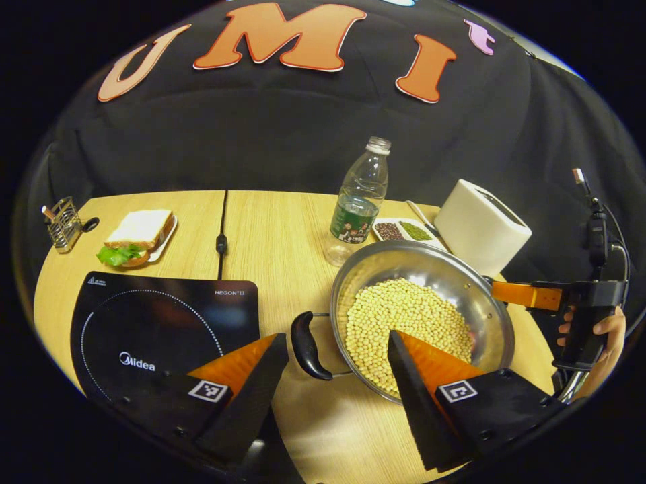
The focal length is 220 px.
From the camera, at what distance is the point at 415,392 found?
0.222 ft

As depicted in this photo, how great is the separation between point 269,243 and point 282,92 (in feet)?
1.272

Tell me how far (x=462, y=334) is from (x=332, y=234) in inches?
10.41

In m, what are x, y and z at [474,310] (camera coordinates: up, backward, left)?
(-0.121, -0.253, -0.229)

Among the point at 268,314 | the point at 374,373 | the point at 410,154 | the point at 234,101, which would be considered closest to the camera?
the point at 374,373

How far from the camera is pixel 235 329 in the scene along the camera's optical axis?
0.165 metres

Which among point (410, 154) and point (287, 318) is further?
point (410, 154)

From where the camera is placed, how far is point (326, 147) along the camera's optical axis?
1.611ft

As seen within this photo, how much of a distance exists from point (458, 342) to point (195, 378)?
31.1 centimetres

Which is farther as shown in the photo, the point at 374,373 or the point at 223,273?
the point at 223,273

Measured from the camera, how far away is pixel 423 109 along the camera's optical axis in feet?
1.343

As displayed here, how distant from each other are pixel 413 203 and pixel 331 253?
1.296ft

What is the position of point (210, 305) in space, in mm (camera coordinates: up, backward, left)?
(-69, -179, 108)

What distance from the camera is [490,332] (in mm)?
213

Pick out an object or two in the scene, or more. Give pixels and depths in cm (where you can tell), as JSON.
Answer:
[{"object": "wire rack", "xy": [63, 224]}, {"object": "black cable", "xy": [221, 235]}, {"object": "steel pot", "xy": [475, 289], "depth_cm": 26.0}, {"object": "water bottle", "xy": [361, 202]}, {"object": "black induction cooktop", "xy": [165, 329], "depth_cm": 14.0}, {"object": "plate", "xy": [160, 248], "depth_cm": 27.3}]

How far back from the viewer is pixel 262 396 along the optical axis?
0.258 feet

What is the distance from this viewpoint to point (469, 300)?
264 mm

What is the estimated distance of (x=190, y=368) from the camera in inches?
4.63
